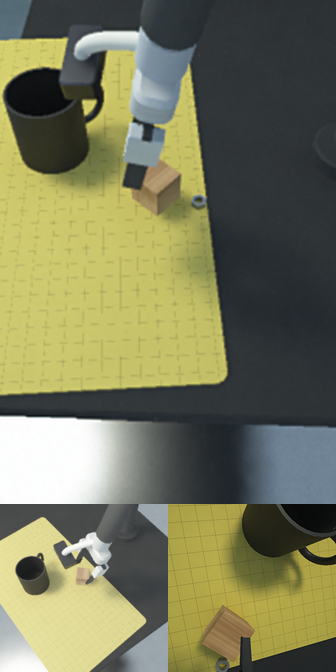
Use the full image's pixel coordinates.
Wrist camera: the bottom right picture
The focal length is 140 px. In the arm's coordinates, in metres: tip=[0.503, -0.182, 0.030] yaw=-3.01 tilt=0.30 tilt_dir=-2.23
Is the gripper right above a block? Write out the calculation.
Block: pixel (226, 633)
Where the gripper would land: (202, 614)
Gap right in the image ≈ 0.028 m
Gap up in the image ≈ -0.012 m
Image right, in the arm's axes = (cos(yaw), sin(yaw)) = (cos(-3.01), sin(-3.01)) = (-0.991, -0.131)
Image up, in the arm's axes = (-sin(yaw), cos(yaw)) = (0.131, -0.991)
Move = gap right · image right + gap up · image up = 0.028 · (-0.991, -0.131) + (-0.012) · (0.131, -0.991) = (-0.029, 0.008) m
Target = tip + move = (0.503, -0.182) + (-0.029, 0.008) = (0.474, -0.174) m
Length of the move = √((-0.029)² + 0.008²) = 0.030 m
Lined up (within 0.02 m)? 0.030 ≥ 0.02, so no
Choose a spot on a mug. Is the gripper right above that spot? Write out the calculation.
Mug: pixel (289, 536)
Where the gripper would land: (202, 614)
Gap right in the image ≈ 0.079 m
Gap up in the image ≈ 0.083 m
Image right, in the arm's axes = (cos(yaw), sin(yaw)) = (cos(-3.01), sin(-3.01)) = (-0.991, -0.131)
Image up, in the arm's axes = (-sin(yaw), cos(yaw)) = (0.131, -0.991)
Move = gap right · image right + gap up · image up = 0.079 · (-0.991, -0.131) + 0.083 · (0.131, -0.991) = (-0.067, -0.093) m
Target = tip + move = (0.503, -0.182) + (-0.067, -0.093) = (0.436, -0.275) m
Length of the move = √((-0.067)² + (-0.093)²) = 0.115 m
Lined up (within 0.02 m)? 0.115 ≥ 0.02, so no
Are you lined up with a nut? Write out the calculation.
Nut: pixel (223, 668)
Where the gripper would land: (202, 614)
Gap right in the image ≈ 0.028 m
Gap up in the image ≈ -0.073 m
Image right, in the arm's axes = (cos(yaw), sin(yaw)) = (cos(-3.01), sin(-3.01)) = (-0.991, -0.131)
Image up, in the arm's axes = (-sin(yaw), cos(yaw)) = (0.131, -0.991)
Move = gap right · image right + gap up · image up = 0.028 · (-0.991, -0.131) + (-0.073) · (0.131, -0.991) = (-0.037, 0.069) m
Target = tip + move = (0.503, -0.182) + (-0.037, 0.069) = (0.466, -0.113) m
Length of the move = √((-0.037)² + 0.069²) = 0.078 m
Lined up (within 0.02 m)? 0.078 ≥ 0.02, so no
